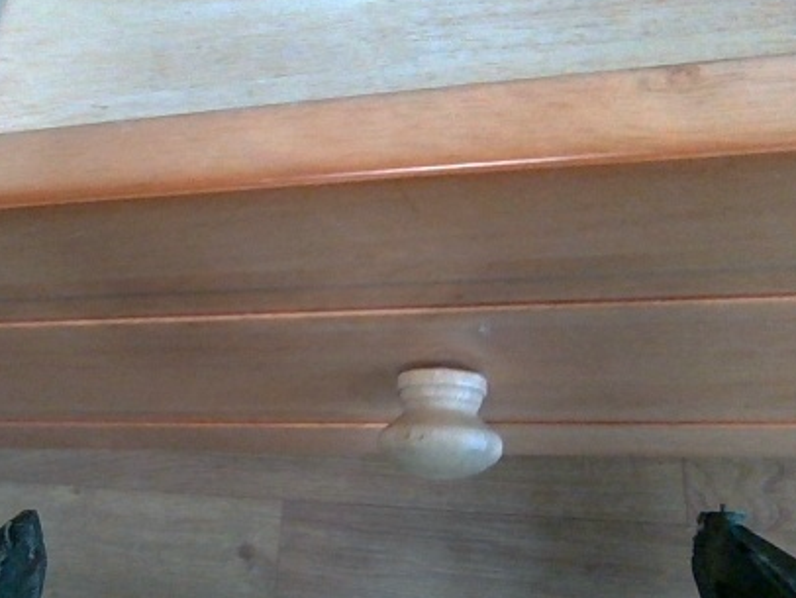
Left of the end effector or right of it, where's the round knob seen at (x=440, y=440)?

Right

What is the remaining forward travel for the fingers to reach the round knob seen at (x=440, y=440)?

About 1.7 inches

